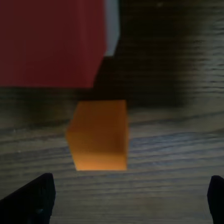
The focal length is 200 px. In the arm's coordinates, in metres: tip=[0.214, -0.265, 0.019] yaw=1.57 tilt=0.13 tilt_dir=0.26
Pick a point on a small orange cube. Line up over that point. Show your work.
Small orange cube: pixel (99, 136)
Going straight down, the gripper lands at: (130, 141)
Error right in the image ≈ -0.013 m
Error up in the image ≈ 0.025 m
Image right, in the arm's axes = (cos(yaw), sin(yaw)) = (cos(1.57), sin(1.57)) = (0.001, 1.000)
Image up, in the arm's axes = (-sin(yaw), cos(yaw)) = (-1.000, 0.001)
Move = error right × image right + error up × image up = -0.013 × (0.001, 1.000) + 0.025 × (-1.000, 0.001) = (-0.025, -0.013) m
Target = tip + move = (0.214, -0.265) + (-0.025, -0.013) = (0.189, -0.278) m
Distance to move = √((-0.025)² + (-0.013)²) = 0.028 m
Lined up already (within 0.02 m)? 0.028 ≥ 0.02, so no
